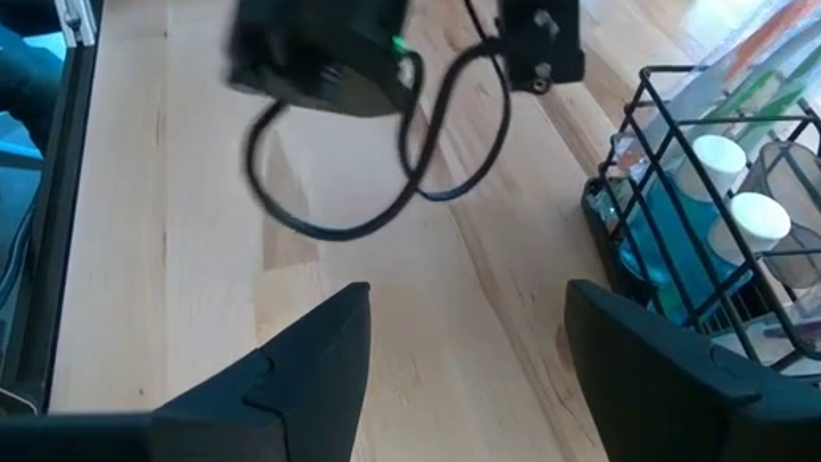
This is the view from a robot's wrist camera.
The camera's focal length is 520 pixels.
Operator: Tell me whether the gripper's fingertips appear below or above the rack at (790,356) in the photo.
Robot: Above
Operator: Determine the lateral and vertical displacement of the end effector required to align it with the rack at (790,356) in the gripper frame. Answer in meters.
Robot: Right: 0.111 meters / down: 0.050 meters
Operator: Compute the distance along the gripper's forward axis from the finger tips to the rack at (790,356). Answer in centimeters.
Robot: 4.7 centimeters
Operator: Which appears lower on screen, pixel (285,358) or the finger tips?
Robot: Pixel (285,358)
